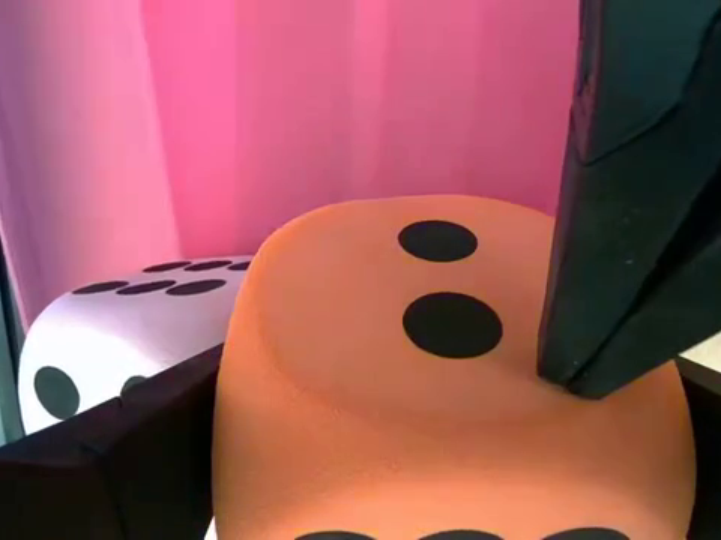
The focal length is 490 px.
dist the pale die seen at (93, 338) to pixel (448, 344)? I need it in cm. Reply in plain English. The segment joining the pale die seen at (93, 338) and pixel (448, 344) has a length of 10.3 cm.
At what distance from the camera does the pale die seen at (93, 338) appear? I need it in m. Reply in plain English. The pale die seen at (93, 338) lies at roughly 0.134 m from the camera.
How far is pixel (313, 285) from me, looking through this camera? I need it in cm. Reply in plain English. The distance between the lens and pixel (313, 285) is 8.7 cm.
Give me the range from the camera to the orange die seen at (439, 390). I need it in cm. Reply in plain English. Seen from the camera, the orange die seen at (439, 390) lies at a depth of 7.1 cm.
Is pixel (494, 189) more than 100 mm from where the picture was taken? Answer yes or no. yes
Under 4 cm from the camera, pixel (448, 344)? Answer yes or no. no
